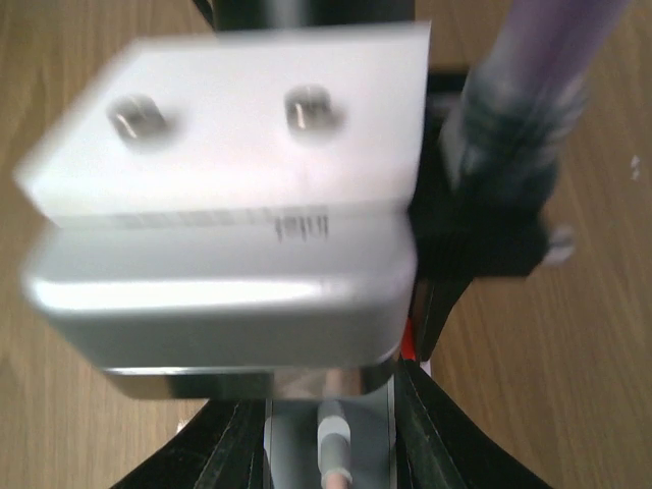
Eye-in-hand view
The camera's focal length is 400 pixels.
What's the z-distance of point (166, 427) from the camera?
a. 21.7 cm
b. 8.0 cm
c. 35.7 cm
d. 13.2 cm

a. 21.7 cm

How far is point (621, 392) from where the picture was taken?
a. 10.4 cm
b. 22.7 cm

b. 22.7 cm

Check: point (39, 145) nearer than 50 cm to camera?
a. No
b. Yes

b. Yes

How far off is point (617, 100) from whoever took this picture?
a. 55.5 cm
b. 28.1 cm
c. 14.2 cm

b. 28.1 cm

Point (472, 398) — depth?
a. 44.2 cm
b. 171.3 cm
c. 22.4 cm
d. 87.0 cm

c. 22.4 cm

